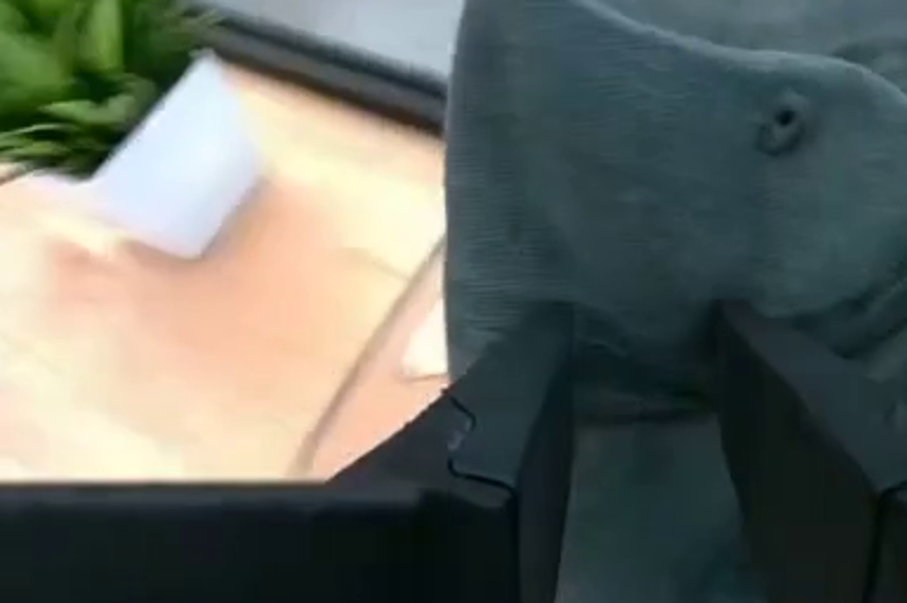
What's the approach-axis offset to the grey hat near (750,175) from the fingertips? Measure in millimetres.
10 millimetres.
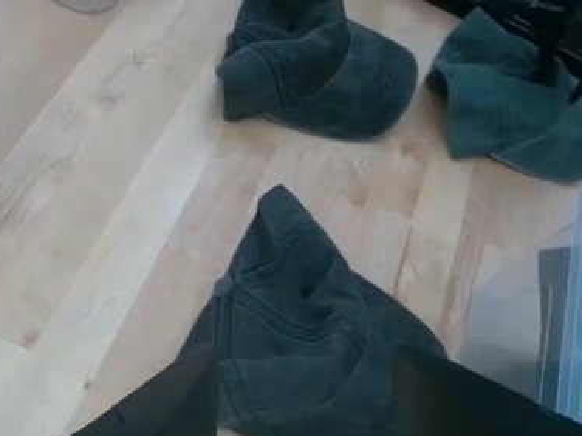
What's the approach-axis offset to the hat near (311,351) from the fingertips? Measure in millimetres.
192 millimetres.
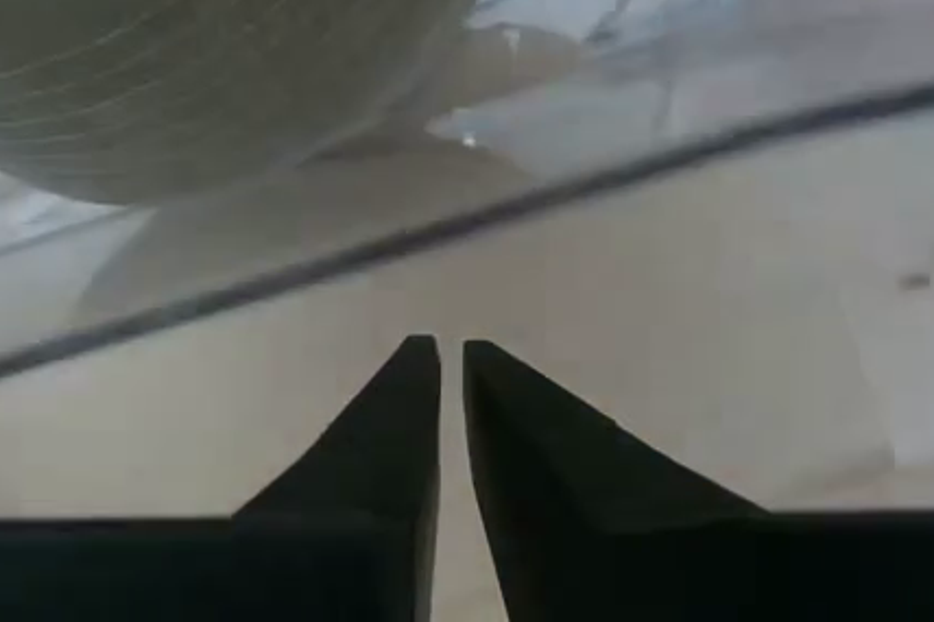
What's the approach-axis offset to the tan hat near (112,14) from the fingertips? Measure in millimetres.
16 millimetres.
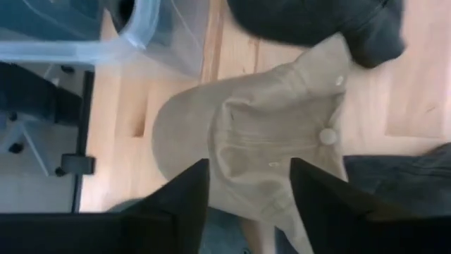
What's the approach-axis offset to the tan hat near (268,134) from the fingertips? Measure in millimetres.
106 millimetres.
